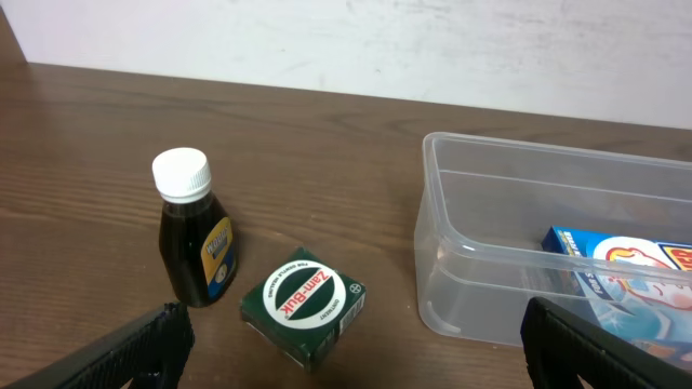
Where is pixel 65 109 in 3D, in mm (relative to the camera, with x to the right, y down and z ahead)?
(-381, -115, 467)

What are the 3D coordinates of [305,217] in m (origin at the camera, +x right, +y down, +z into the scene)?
(-0.042, 0.022, 0.339)

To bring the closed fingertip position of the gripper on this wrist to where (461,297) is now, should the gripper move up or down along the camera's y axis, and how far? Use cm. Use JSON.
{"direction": "down", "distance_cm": 3.2}

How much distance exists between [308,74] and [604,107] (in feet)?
1.611

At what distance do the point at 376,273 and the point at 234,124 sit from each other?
0.300 m

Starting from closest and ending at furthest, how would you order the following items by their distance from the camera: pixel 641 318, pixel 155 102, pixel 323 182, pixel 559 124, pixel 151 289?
1. pixel 641 318
2. pixel 151 289
3. pixel 323 182
4. pixel 155 102
5. pixel 559 124

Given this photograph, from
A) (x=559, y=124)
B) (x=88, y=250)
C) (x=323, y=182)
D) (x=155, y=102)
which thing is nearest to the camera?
(x=88, y=250)

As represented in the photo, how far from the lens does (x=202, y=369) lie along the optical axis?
219 millimetres

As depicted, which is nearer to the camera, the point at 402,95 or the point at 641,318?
the point at 641,318

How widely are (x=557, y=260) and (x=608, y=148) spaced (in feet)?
1.417

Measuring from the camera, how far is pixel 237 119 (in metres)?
0.485

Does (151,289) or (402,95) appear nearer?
(151,289)

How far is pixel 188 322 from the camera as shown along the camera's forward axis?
9.7 centimetres

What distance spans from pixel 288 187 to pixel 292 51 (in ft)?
0.910

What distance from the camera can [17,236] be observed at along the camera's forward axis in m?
0.289

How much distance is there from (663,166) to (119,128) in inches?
22.79

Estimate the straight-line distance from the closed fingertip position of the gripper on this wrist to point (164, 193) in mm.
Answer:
151

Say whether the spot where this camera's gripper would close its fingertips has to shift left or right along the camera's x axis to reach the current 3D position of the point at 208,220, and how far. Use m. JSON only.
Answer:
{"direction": "left", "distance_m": 0.087}

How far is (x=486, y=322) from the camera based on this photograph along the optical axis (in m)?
0.241

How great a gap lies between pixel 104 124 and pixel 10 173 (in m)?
0.118

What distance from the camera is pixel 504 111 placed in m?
0.588

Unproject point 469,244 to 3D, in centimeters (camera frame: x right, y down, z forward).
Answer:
(6.8, 2.8, 19.8)

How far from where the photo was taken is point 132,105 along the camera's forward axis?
1.615 feet

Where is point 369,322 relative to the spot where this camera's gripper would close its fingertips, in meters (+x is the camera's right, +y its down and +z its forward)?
(0.016, 0.059, 0.161)

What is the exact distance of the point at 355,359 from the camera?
0.765 feet

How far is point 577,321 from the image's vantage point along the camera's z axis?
7.6 cm

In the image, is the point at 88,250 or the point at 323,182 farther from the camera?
the point at 323,182
